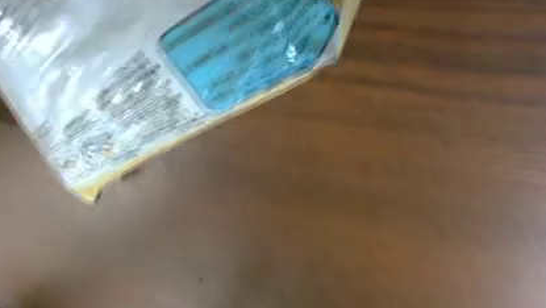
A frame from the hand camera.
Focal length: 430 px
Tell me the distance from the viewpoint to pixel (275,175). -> I'd say 21.0 centimeters.
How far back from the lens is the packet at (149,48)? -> It's roughly 14.4 centimeters from the lens.
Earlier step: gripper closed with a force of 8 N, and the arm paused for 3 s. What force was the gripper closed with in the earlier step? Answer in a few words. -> 8 N
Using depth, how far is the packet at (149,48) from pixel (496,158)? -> The distance is about 13.0 centimeters.
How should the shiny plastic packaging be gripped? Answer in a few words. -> gently, without crushing or tearing it
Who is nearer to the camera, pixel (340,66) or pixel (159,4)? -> Pixel (159,4) is the nearer one.
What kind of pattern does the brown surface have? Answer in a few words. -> streaky wood grain
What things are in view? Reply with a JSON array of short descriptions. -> ["shiny white packet with a blue panel and yellow edge", "brown wooden surface"]
